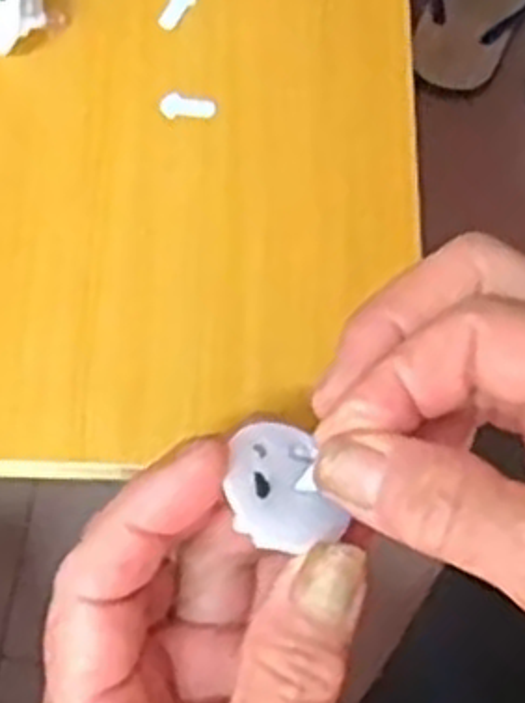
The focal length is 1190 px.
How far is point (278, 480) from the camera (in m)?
0.27
